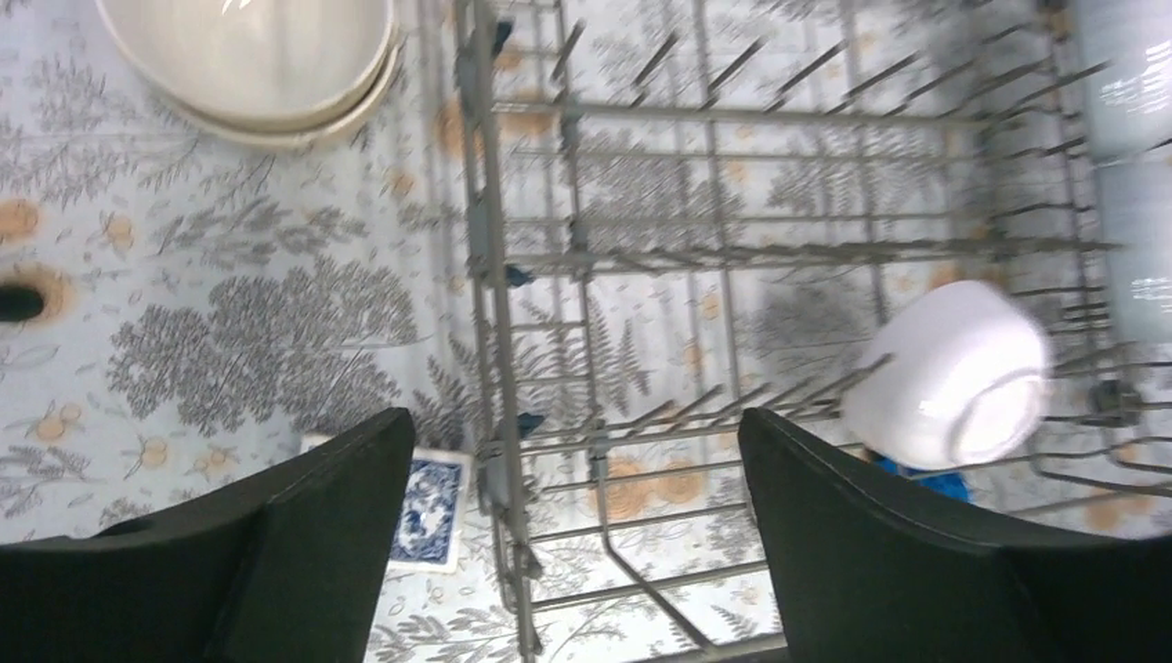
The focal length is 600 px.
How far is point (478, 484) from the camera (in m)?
0.341
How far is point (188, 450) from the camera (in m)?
0.310
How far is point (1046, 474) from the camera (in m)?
0.457
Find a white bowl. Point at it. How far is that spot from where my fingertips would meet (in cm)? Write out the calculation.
Where the fingertips would meet: at (580, 413), depth ≈ 14.9 cm
White bowl: at (946, 408), depth ≈ 29.5 cm
Ahead = object depth − fingertip depth = 29.5 − 14.9 = 14.6 cm
Right of the fingertips ≈ 18.1 cm
Down from the fingertips ≈ 1.6 cm
Straight-line distance = √(ahead² + right² + down²) = √(14.6² + 18.1² + 1.6²) = 23.3 cm
